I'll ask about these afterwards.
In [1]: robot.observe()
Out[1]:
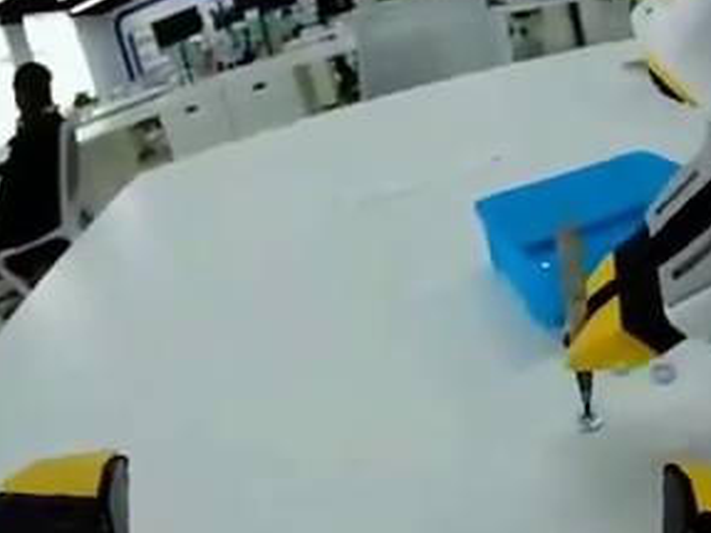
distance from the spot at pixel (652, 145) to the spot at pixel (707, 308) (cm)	46
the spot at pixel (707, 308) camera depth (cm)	15
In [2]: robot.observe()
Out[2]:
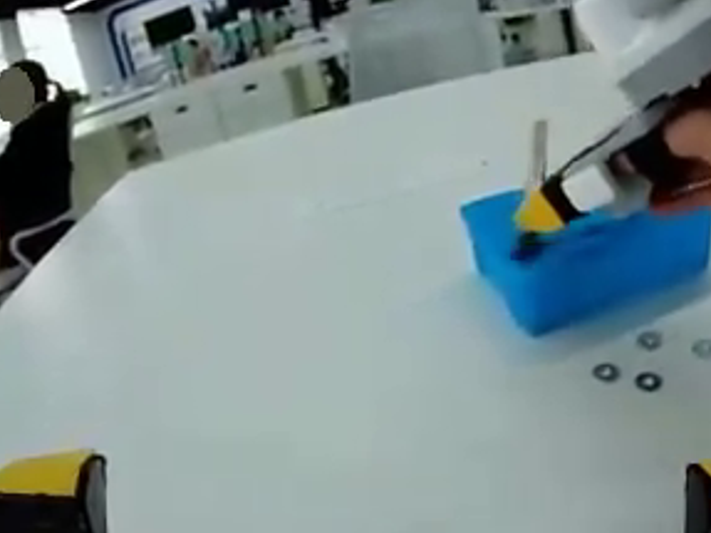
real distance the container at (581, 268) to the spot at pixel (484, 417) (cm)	11
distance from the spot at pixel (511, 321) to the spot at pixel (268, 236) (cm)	32
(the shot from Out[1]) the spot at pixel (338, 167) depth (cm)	76
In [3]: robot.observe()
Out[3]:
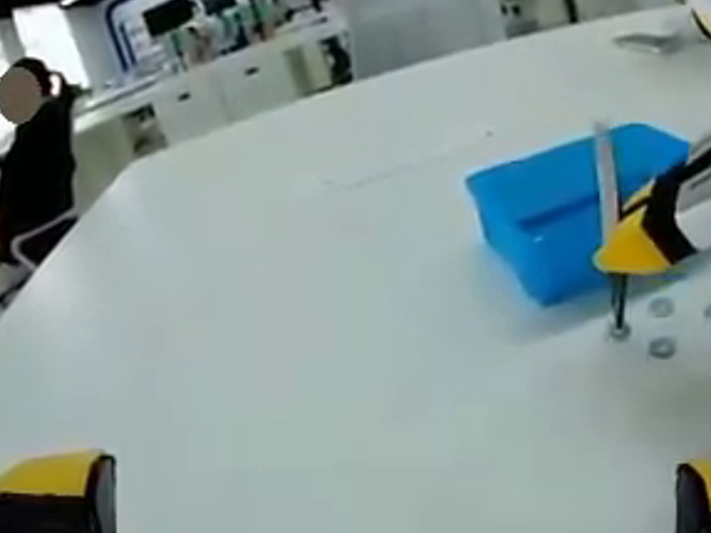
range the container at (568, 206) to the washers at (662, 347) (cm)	18
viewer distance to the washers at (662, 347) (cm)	26
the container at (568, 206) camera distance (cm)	40
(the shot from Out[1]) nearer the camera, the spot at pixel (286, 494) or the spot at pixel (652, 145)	spot at pixel (286, 494)
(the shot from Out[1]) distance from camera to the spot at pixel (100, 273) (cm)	66
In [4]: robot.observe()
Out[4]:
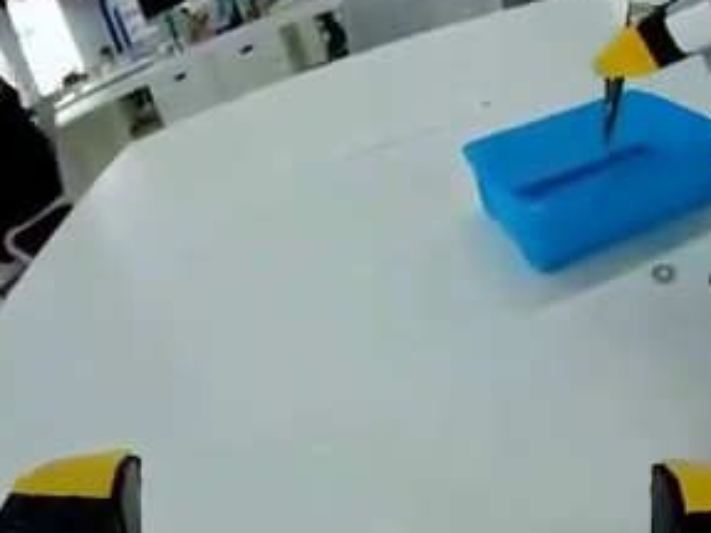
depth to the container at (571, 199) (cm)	29
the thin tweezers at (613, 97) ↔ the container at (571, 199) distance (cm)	7
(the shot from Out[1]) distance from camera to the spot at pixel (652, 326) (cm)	18
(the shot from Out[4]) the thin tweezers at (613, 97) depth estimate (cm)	27
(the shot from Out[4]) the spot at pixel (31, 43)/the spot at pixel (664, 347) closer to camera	spot at pixel (664, 347)
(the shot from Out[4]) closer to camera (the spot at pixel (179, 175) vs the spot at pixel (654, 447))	spot at pixel (654, 447)
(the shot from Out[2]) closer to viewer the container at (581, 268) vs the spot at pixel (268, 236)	container at (581, 268)
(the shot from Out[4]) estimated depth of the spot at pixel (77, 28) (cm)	477
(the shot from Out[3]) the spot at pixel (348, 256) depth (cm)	47
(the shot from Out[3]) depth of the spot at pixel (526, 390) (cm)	28
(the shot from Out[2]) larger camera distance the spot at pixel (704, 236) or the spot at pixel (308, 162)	spot at pixel (308, 162)
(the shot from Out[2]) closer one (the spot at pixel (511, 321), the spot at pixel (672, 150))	spot at pixel (672, 150)
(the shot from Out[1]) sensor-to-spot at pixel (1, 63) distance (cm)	435
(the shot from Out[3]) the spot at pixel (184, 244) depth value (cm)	61
